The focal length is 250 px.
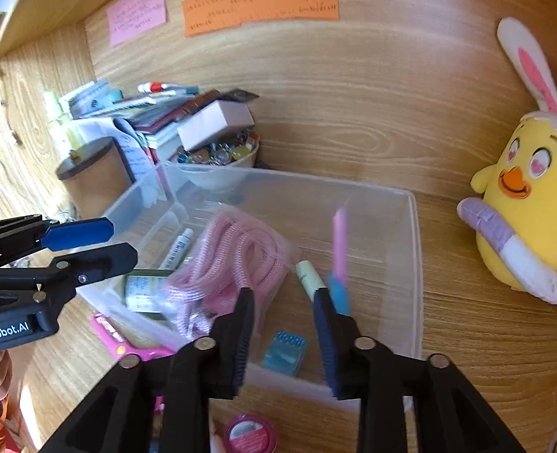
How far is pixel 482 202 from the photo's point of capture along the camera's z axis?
0.173 metres

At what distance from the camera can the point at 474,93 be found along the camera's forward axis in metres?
0.188

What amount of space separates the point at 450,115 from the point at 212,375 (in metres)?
0.321

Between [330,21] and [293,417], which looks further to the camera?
[330,21]

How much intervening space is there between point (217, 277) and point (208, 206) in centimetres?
14.4

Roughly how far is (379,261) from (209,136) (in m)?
0.232

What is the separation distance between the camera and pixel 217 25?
9.54 inches

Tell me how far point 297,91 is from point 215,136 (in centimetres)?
11.4

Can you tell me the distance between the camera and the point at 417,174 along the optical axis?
289mm

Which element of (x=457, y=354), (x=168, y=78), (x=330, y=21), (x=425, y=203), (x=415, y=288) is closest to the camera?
(x=415, y=288)

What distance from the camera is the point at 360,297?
202mm

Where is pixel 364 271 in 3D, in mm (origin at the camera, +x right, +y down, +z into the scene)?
(79, 41, 220)

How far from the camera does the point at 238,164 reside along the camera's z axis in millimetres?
286

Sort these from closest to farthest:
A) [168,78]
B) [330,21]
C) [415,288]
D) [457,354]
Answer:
1. [415,288]
2. [457,354]
3. [330,21]
4. [168,78]

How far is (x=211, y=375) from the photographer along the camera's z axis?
6.5 cm

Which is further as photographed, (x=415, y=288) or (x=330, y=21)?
(x=330, y=21)

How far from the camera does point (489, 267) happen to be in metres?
0.181

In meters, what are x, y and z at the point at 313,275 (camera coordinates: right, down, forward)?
(0.029, 0.040, 0.203)

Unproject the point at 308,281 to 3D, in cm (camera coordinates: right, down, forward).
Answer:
(2.4, 4.4, 19.9)

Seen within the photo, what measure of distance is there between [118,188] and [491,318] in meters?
0.437

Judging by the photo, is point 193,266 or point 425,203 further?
point 425,203

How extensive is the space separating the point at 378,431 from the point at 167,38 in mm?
443

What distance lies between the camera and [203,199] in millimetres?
284
